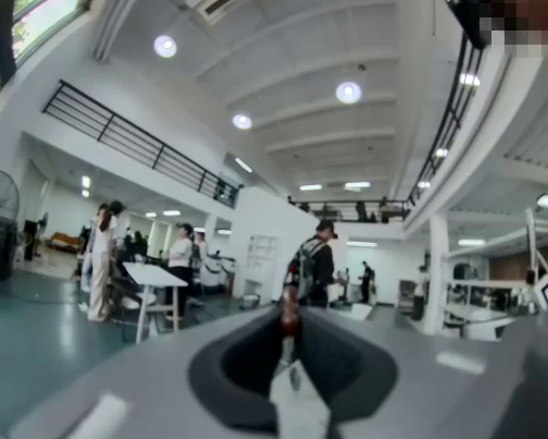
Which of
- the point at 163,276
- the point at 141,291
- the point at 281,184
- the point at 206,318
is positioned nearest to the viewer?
the point at 141,291

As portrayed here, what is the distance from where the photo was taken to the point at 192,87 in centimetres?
394.0

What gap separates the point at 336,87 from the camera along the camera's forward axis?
3.94m

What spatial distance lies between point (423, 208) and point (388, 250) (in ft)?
9.98

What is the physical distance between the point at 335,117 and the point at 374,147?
2.04 meters

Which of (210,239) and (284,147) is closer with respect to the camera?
(210,239)

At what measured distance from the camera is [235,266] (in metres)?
4.63

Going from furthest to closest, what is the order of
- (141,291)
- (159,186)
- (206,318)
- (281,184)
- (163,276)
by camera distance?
1. (281,184)
2. (159,186)
3. (206,318)
4. (163,276)
5. (141,291)

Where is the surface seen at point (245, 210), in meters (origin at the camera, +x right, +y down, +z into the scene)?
(-0.934, -0.284, 5.272)

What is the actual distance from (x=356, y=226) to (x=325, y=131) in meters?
3.67

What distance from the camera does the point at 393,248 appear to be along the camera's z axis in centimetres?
500.5

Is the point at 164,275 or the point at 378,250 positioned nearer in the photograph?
the point at 164,275

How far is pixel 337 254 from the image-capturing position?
12.118 ft

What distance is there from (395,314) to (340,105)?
6.61 m

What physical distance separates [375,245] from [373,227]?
115.0cm

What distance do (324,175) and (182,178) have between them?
6.44 metres

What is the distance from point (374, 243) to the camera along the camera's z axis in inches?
211.15

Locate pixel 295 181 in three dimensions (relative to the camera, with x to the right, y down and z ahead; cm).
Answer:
(116.3, -212.8, 893.7)

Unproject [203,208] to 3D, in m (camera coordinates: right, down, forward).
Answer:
(-2.022, -0.325, 4.562)

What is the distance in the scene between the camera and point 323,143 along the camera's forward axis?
19.629ft

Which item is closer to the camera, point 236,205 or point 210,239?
point 210,239

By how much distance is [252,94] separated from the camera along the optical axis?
4601 mm

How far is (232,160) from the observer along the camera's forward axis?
672.1 cm
